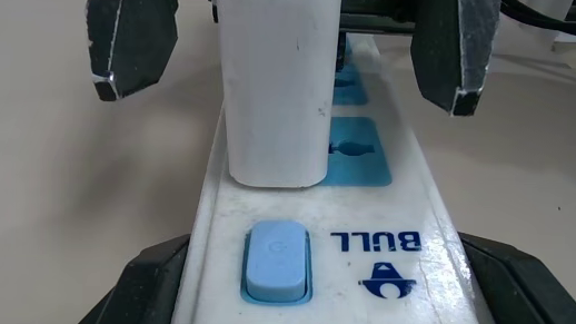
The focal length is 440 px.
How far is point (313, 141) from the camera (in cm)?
9.5
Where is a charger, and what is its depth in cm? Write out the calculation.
Pixel: (279, 66)
Opposite edges: (221, 67), (335, 67)
Apparent size = 335 - 221 = 114 px
True size ≈ 2.2 cm
Depth = focal length × true size / apparent size = 440 × 2.2 / 114 = 8.5 cm
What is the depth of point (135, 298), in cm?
7.1
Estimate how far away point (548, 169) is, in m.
0.170
